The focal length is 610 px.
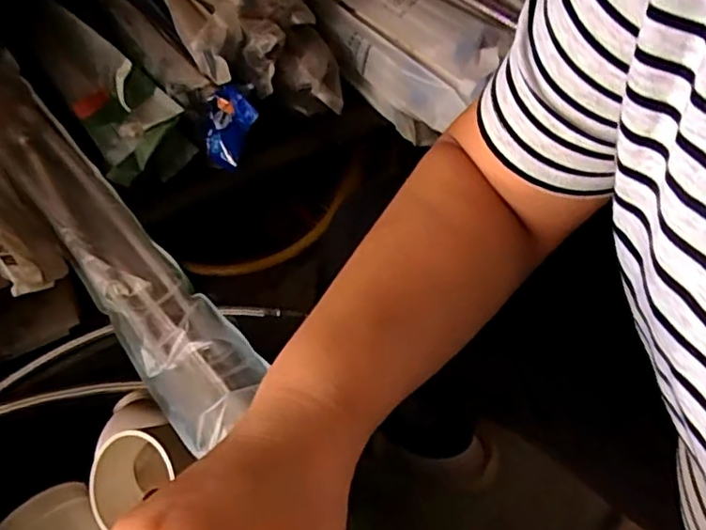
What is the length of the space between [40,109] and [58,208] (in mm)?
113

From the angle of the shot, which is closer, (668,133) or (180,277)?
(668,133)

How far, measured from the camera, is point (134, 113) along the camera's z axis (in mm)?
523

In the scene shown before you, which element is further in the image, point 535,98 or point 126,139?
point 126,139

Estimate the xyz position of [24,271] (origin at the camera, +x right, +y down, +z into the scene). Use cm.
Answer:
(-25.6, 0.5, 47.8)

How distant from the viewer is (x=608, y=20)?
0.242 m

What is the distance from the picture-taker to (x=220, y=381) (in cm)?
39.8

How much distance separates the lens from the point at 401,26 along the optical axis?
55.5cm

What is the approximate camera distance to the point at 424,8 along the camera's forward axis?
21.48 inches

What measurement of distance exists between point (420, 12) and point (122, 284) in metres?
0.345

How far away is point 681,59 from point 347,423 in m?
0.183

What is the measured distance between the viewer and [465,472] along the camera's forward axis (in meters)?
0.737

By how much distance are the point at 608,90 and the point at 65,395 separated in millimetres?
554

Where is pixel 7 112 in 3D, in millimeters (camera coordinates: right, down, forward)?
(-306, -135, 543)

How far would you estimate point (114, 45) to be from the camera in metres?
0.573

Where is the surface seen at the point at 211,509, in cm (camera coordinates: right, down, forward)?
(-4.3, 7.5, 18.8)

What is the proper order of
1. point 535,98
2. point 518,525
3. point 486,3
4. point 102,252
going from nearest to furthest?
point 535,98, point 102,252, point 486,3, point 518,525

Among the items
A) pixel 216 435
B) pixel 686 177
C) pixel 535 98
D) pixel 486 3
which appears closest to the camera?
pixel 686 177

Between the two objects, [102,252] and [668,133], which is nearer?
[668,133]

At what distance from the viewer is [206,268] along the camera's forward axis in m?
0.956

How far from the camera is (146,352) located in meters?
0.448

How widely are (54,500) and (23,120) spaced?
36.8 centimetres
